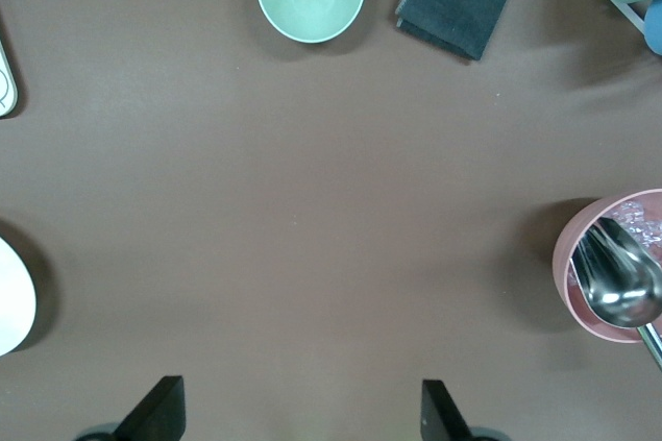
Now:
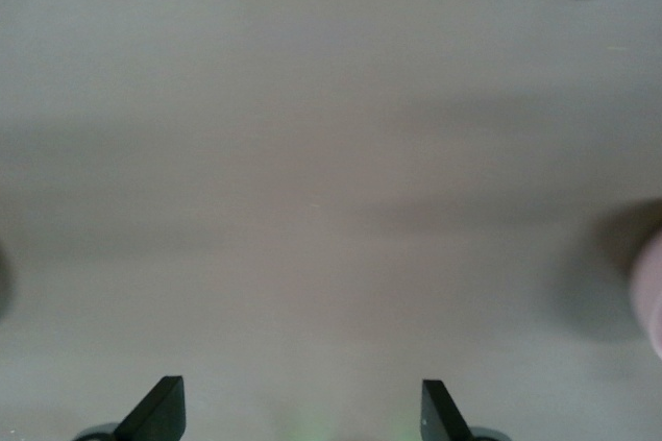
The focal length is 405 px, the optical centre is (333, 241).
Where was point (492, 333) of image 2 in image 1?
[453, 327]
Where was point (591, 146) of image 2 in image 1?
[498, 163]
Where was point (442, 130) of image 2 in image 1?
[383, 159]
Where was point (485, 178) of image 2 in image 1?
[421, 193]
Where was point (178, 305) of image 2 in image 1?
[190, 315]
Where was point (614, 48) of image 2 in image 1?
[496, 93]
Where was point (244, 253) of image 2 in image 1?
[241, 266]
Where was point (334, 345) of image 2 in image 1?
[319, 346]
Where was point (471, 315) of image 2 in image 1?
[432, 311]
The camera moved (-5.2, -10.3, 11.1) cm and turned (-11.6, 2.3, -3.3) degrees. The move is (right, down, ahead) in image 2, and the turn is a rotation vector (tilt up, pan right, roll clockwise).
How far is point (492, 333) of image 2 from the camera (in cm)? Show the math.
Same point in image 1: (453, 327)
Lens distortion: small
With the camera's turn undone = (453, 327) rotated by (11.6, -2.3, 3.3) degrees = (430, 249)
Shift in y = 249 - 333 = -84 px
Pixels from centre = 249 - 241 = 8 px
Depth = (focal length * move down - pixels from centre * move ahead) / shift = (405 * (-10.3) - 8 * 11.1) / (-84) = (-4171.5 - 88.8) / (-84) = -4260.3 / (-84) = 50.7 cm
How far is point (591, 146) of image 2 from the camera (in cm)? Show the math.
Same point in image 1: (498, 163)
Lens distortion: small
With the camera's turn undone = (498, 163) rotated by (11.6, -2.3, 3.3) degrees = (495, 85)
Shift in x = 495 - 591 = -96 px
Pixels from centre = 495 - 333 = 162 px
Depth = (focal length * move right - pixels from centre * move ahead) / shift = (405 * (-5.2) - 162 * 11.1) / (-96) = (-2106 - 1798.2) / (-96) = -3904.2 / (-96) = 40.7 cm
